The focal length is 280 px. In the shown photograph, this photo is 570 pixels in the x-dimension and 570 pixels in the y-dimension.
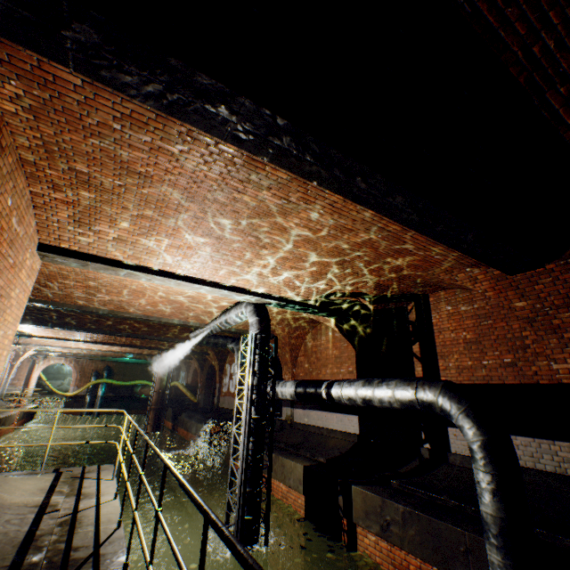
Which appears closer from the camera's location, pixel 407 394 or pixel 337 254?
pixel 407 394

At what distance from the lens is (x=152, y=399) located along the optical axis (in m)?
20.8

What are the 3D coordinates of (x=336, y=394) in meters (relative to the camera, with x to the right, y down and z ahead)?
(1.26, 2.68, 7.00)

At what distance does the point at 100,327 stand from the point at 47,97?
1340 cm

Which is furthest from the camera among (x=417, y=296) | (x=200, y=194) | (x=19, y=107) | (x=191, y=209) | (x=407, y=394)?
(x=417, y=296)

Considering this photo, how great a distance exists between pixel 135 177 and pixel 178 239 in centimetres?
168

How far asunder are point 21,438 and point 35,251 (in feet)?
85.0

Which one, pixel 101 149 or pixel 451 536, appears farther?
pixel 451 536

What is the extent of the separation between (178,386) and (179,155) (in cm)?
2795

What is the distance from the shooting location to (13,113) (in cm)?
315

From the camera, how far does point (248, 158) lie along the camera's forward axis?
3354mm

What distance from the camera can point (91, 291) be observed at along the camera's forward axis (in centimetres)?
906

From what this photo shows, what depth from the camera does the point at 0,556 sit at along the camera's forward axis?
313cm

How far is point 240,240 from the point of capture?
5.77 meters

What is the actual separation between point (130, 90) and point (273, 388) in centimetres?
655

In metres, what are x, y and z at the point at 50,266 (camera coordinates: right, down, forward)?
(-6.12, -0.48, 7.44)

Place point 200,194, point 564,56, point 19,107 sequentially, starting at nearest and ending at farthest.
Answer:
1. point 564,56
2. point 19,107
3. point 200,194

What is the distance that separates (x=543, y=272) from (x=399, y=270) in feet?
8.48

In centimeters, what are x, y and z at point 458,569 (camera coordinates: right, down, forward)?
(270, 443, 444)

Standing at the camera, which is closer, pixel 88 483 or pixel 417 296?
pixel 88 483

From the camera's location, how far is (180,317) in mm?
11133

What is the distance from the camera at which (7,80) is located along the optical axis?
8.84ft

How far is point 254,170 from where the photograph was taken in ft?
11.8
